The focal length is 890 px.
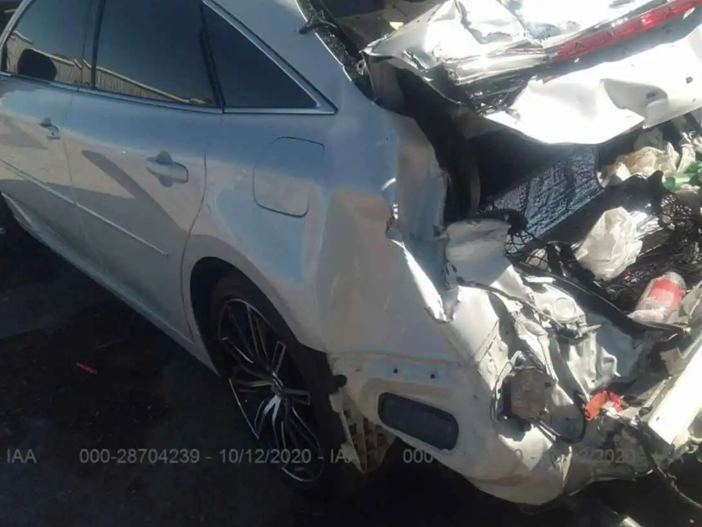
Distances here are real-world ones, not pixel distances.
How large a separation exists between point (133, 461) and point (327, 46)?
70.6 inches

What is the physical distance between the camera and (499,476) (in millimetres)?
2172

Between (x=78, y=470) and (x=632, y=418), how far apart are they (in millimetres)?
2192

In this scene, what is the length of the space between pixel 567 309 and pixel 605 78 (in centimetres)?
63

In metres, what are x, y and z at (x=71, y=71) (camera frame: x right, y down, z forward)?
(-1.17, -0.81, 3.78)

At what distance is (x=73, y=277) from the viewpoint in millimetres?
5016

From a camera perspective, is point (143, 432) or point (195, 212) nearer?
point (195, 212)

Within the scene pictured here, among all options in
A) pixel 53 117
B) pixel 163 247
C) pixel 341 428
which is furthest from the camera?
pixel 53 117

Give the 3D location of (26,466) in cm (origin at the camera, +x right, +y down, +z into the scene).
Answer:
(-125, 78, 353)

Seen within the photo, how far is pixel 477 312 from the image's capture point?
2.18 m

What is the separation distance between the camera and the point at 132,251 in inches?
137

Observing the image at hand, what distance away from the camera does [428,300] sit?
2.19 m

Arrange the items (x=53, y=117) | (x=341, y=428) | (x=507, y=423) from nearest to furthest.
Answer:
1. (x=507, y=423)
2. (x=341, y=428)
3. (x=53, y=117)

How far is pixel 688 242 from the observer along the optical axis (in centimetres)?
270

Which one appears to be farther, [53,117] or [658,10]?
[53,117]

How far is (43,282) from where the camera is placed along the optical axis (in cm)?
500

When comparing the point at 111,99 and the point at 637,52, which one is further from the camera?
the point at 111,99

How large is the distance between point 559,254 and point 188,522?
158 centimetres

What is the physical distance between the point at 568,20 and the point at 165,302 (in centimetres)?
181

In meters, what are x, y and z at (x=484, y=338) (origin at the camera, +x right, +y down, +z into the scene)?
(0.32, 0.18, 2.15)

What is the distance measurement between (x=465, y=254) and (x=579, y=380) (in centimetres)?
42

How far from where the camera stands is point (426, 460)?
2884 mm

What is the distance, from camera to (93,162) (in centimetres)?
352
